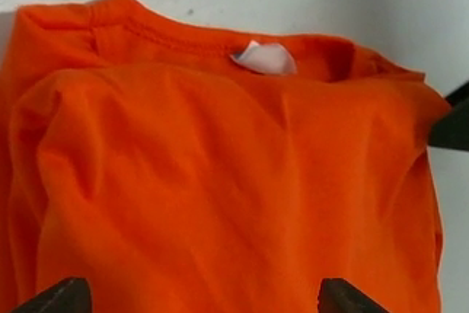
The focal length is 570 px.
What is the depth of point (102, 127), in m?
0.182
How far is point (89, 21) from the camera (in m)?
0.214
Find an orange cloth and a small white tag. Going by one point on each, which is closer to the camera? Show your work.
Orange cloth: pixel (168, 175), depth ≈ 20.3 cm
Small white tag: pixel (268, 58), depth ≈ 26.6 cm
Depths: 20.3 < 26.6
Closer: orange cloth
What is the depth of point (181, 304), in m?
0.209
